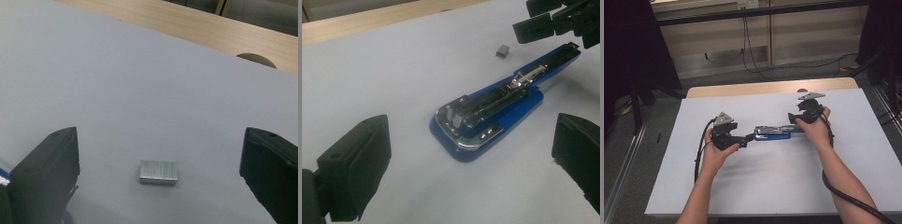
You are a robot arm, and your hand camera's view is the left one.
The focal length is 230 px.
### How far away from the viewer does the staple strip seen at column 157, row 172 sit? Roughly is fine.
15 cm

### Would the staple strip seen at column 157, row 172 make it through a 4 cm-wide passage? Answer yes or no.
Yes

